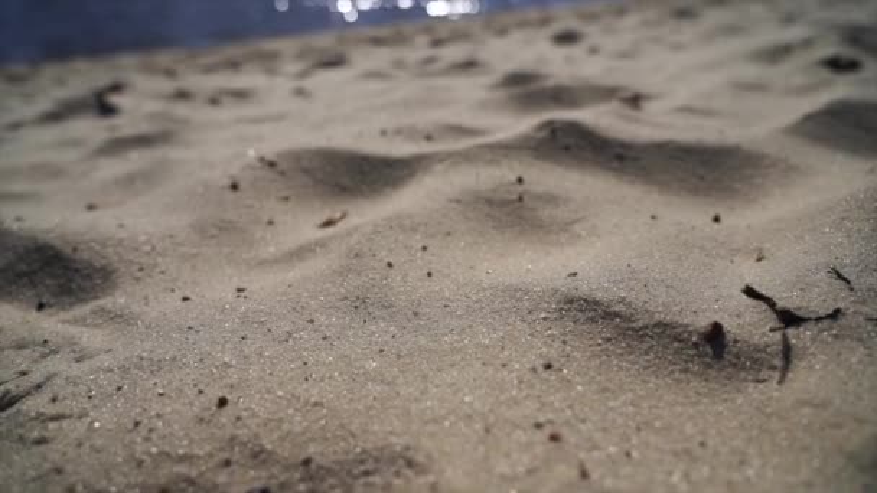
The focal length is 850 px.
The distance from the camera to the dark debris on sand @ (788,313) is 34.6 cm.
